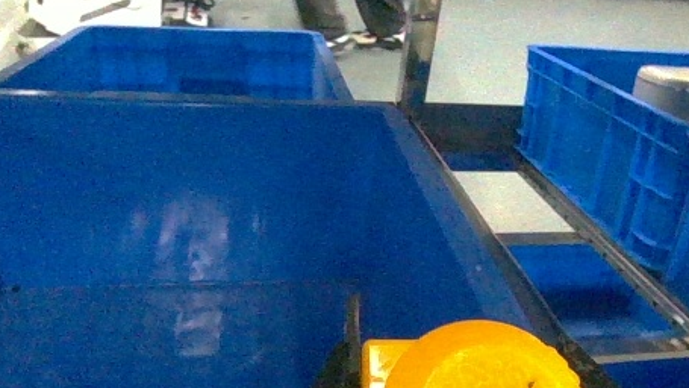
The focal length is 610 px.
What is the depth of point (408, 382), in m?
0.074
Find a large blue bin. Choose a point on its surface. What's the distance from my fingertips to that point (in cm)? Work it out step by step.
Where the fingertips would meet: at (447, 367), depth ≈ 10.0 cm
Large blue bin: at (262, 64), depth ≈ 88.3 cm
Ahead = object depth − fingertip depth = 88.3 − 10.0 = 78.3 cm
Right of the fingertips ≈ -19.9 cm
Down from the fingertips ≈ -26.0 cm
Straight-line distance = √(ahead² + right² + down²) = √(78.3² + (-19.9)² + (-26.0)²) = 84.9 cm
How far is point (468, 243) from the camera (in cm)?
32.0
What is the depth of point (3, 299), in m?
0.502
